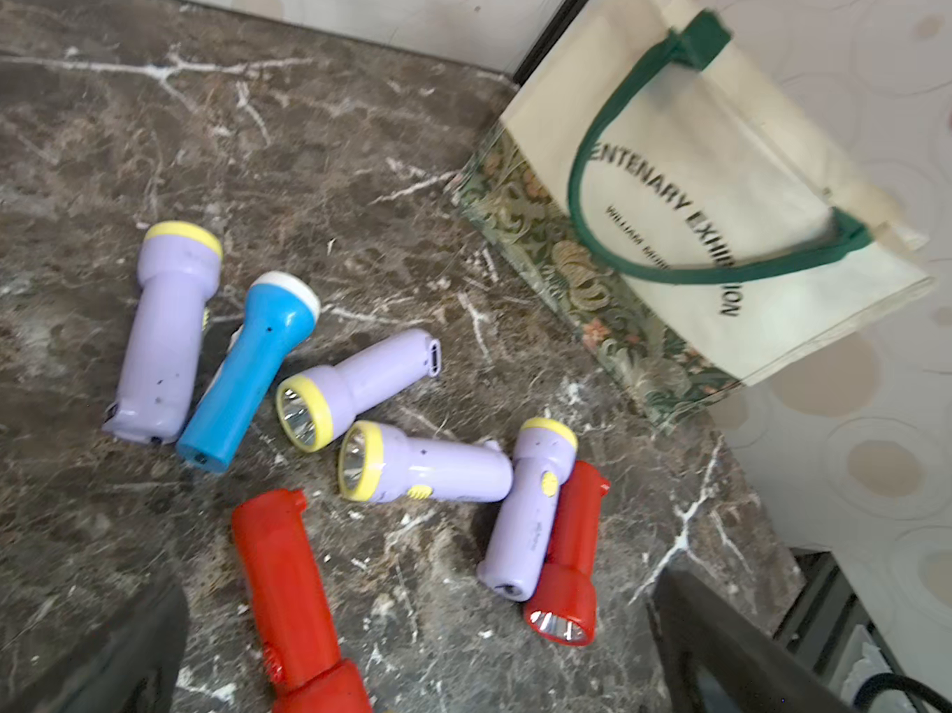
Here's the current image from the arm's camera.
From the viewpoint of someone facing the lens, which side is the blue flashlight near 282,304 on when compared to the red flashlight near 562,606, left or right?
Right.
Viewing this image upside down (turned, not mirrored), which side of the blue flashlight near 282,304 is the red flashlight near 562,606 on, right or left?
Left.
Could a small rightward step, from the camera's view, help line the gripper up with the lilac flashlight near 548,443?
Yes.
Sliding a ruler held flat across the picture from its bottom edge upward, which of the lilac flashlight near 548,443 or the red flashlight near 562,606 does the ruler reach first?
The red flashlight.
